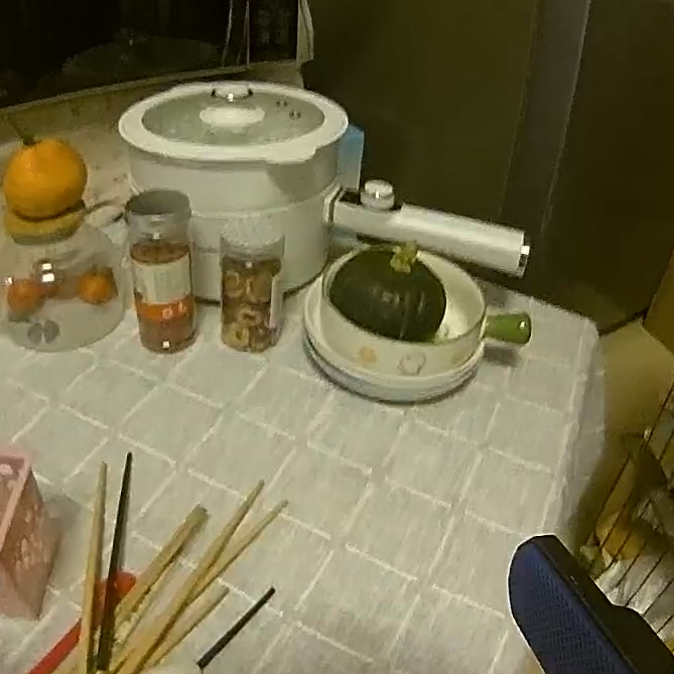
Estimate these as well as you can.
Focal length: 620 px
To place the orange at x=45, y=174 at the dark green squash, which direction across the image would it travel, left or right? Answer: right
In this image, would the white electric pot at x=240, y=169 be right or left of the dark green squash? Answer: left
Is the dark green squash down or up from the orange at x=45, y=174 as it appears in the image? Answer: down
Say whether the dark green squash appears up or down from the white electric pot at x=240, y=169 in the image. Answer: down
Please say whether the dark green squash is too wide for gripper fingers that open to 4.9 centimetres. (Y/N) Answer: Y
